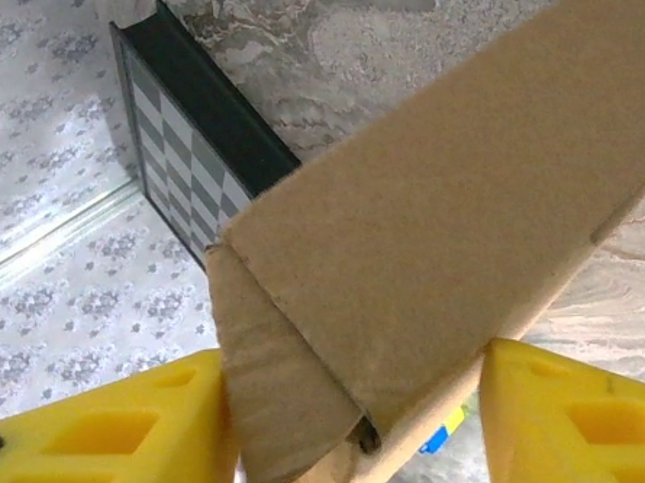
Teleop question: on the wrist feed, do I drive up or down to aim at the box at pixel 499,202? up
